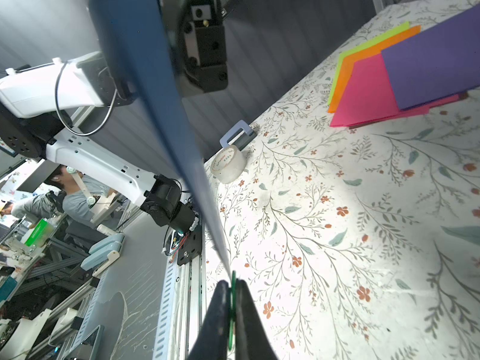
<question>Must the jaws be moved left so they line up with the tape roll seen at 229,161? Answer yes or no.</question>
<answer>Yes</answer>
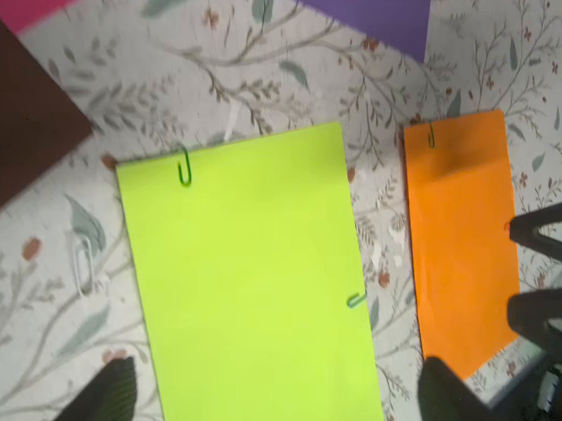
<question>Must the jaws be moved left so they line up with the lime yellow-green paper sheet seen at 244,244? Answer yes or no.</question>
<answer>Yes</answer>
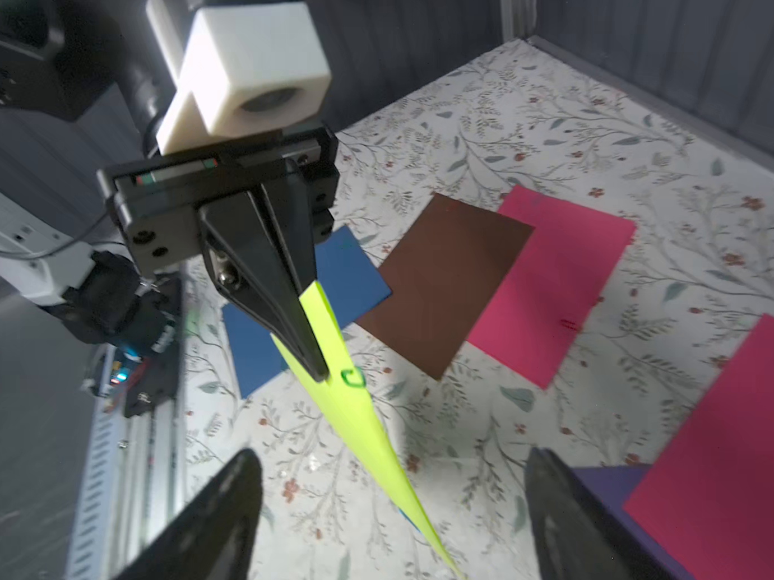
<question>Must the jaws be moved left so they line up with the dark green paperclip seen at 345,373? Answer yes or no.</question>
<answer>Yes</answer>
